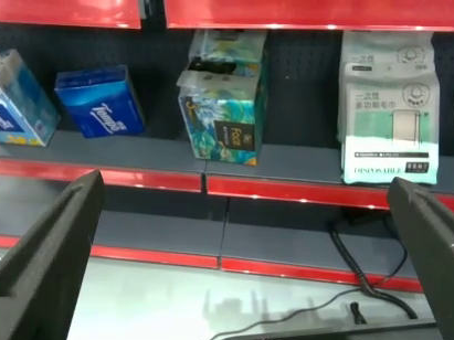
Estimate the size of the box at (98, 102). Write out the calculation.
Physical span ≈ 14.6 cm
Edges: (66, 107), (136, 98)
Apparent span = √((136 - 66)² + (107 - 98)²) = 71 px
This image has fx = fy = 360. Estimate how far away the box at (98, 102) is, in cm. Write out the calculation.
Distance = focal length × physical span / apparent span = 360 × 14.6 / 71 = 74.0 cm
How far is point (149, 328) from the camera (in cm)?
114.2
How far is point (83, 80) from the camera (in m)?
0.715
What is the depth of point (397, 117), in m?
0.690
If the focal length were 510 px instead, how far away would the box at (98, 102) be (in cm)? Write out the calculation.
Distance = focal length × physical span / apparent span = 510 × 14.6 / 71 = 104.9 cm
